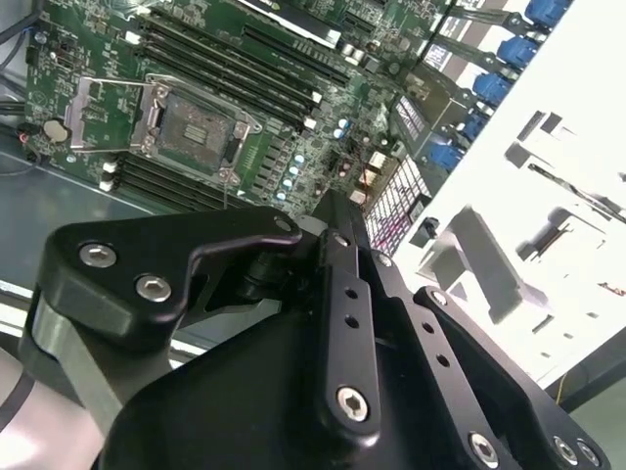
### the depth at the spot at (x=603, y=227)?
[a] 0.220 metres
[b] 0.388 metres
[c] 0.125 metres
b

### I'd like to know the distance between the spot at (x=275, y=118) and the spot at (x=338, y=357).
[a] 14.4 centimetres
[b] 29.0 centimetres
b

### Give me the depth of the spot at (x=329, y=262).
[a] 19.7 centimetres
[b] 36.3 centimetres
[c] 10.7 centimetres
c

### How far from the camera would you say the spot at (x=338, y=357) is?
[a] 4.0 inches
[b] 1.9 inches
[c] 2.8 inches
c

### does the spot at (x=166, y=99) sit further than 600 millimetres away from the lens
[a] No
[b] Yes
a

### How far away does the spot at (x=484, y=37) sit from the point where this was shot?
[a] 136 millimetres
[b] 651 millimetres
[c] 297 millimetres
c

